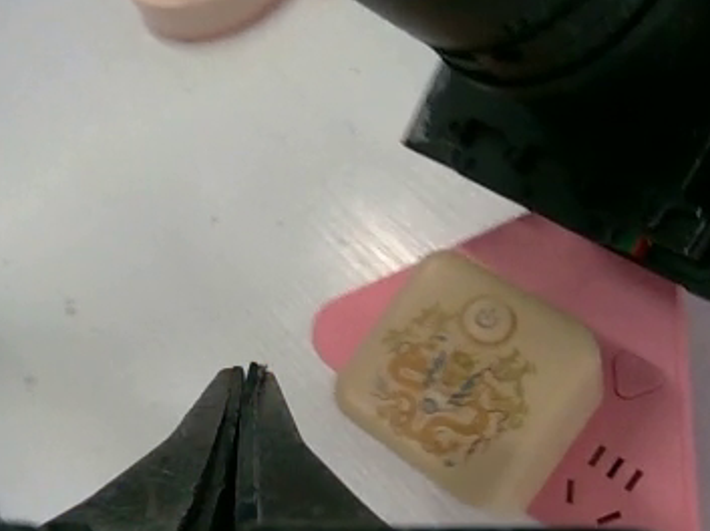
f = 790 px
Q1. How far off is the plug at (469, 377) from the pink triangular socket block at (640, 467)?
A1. From the pink triangular socket block to the plug it is 7.3 cm.

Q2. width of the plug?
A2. From the image, the width of the plug is estimated at 6.2 cm.

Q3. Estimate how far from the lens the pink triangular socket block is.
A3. The depth of the pink triangular socket block is 24.0 cm.

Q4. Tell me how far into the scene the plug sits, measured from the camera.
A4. The camera depth at the plug is 21.2 cm.

